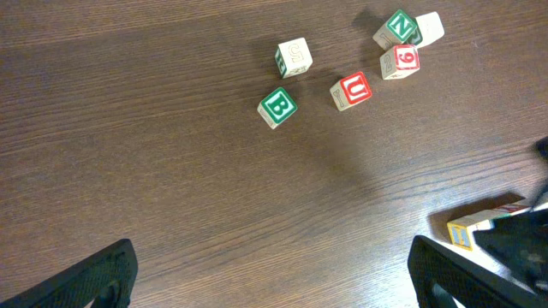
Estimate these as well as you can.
Q1. Could you estimate how far pixel x=15, y=190 is from the camera?
[A] 10.5 cm [B] 6.5 cm [C] 27.4 cm [D] 16.9 cm
A1. [C]

Q2. Next: pixel x=92, y=80 or pixel x=509, y=228, which is closer to the camera?
[A] pixel x=509, y=228 [B] pixel x=92, y=80
A2. [A]

Q3. Straight-line distance, pixel x=282, y=210 to pixel x=92, y=80?
[A] 15.9 cm [B] 24.9 cm [C] 10.2 cm
A3. [B]

